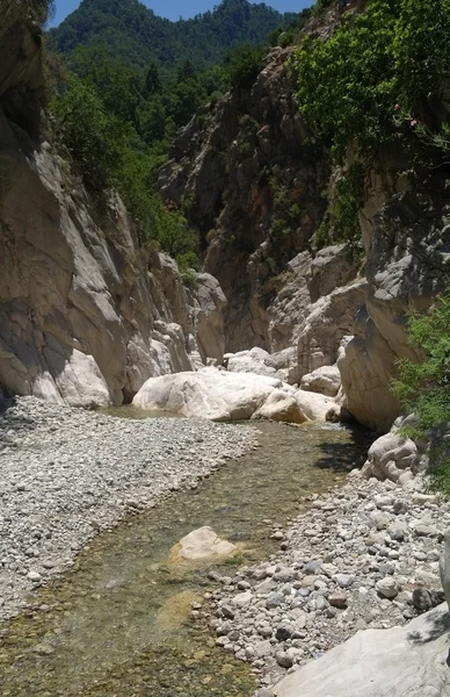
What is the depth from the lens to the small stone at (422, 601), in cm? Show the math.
Opposite edges: (422, 587), (422, 612)
Physical size across the line of sight ≈ 26.5 cm
Size in the image = 612 − 587 = 25 px
Focal length ≈ 650 px
Depth = focal length × physical size ÷ size in the image = 650 × 26.5 ÷ 25 = 689.0 cm
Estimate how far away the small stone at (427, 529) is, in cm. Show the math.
Opposite edges: (414, 529), (436, 530)
Physical size across the line of sight ≈ 29.7 cm
Size in the image = √((436 − 414)² + (530 − 529)²) = 22 px
Depth = focal length × physical size ÷ size in the image = 650 × 29.7 ÷ 22 = 877.5 cm
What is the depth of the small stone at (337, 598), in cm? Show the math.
Opposite edges: (327, 600), (347, 600)
Physical size across the line of sight ≈ 22.0 cm
Size in the image = 347 − 327 = 20 px
Depth = focal length × physical size ÷ size in the image = 650 × 22.0 ÷ 20 = 715.0 cm
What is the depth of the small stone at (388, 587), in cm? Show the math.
Opposite edges: (389, 576), (389, 600)
Physical size across the line of sight ≈ 25.9 cm
Size in the image = 600 − 576 = 24 px
Depth = focal length × physical size ÷ size in the image = 650 × 25.9 ÷ 24 = 701.5 cm
